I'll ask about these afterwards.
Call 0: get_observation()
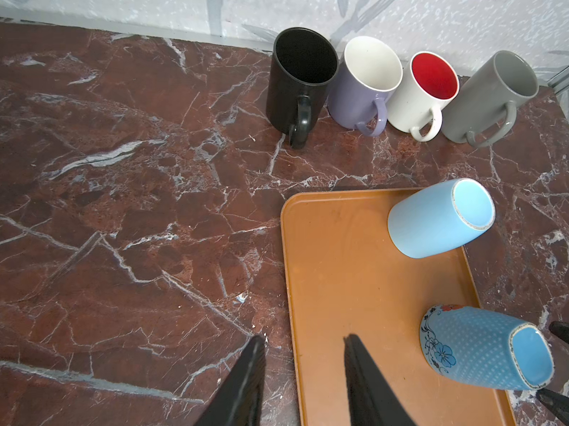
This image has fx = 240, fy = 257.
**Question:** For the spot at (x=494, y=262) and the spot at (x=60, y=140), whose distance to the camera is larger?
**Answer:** The spot at (x=494, y=262).

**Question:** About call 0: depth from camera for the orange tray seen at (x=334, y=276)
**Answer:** 30.7 centimetres.

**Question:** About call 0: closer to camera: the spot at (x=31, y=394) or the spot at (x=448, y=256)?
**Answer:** The spot at (x=31, y=394).

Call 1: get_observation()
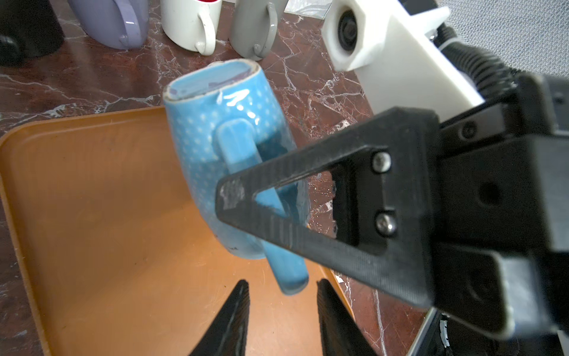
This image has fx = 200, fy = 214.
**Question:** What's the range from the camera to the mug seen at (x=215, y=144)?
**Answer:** 9.3 centimetres.

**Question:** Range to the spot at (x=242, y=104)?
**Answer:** 9.2 centimetres.

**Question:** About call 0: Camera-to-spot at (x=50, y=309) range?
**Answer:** 26.0 centimetres.

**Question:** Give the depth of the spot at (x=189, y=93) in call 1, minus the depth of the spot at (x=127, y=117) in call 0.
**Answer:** -23.8 centimetres.

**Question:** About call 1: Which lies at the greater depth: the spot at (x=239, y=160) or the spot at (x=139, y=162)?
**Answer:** The spot at (x=139, y=162).

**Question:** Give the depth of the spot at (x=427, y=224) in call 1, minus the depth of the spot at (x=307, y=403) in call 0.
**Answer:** -19.3 centimetres.

